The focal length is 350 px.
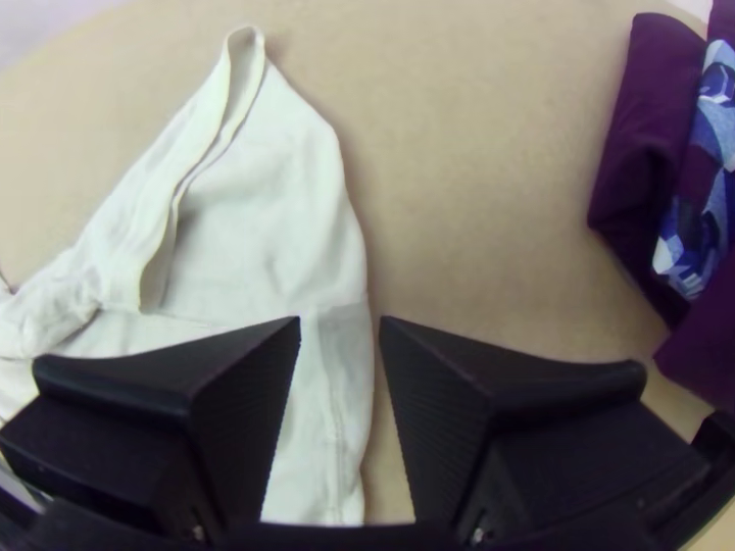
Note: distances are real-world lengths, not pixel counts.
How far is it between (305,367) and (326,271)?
3.9cm

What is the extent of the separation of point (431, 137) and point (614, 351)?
0.138m

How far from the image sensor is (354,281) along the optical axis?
13.6cm

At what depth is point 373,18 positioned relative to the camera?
0.157m

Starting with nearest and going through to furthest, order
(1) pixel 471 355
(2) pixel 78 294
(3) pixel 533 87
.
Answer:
(1) pixel 471 355, (2) pixel 78 294, (3) pixel 533 87

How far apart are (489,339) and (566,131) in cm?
11.1

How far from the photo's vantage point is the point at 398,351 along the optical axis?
0.300 feet

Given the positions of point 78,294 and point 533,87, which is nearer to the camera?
point 78,294

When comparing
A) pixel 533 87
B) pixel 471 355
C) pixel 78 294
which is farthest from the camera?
pixel 533 87

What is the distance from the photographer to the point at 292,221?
0.460 feet

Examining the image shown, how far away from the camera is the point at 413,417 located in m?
0.080

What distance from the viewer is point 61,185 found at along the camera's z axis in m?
0.157

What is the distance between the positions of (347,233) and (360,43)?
10.6cm

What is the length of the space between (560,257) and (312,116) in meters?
0.132

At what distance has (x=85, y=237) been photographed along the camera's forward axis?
0.439 ft

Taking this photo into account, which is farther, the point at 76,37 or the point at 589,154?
the point at 76,37

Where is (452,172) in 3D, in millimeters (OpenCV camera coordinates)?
(38, -45, 148)

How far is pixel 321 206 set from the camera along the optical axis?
0.141 metres

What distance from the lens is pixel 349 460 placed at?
0.133 m

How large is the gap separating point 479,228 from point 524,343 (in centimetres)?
5.5

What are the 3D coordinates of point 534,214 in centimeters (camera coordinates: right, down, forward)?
(7.6, -2.6, 14.5)

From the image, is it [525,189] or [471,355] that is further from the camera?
[525,189]

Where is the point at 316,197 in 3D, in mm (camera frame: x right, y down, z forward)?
(-21, -33, 143)
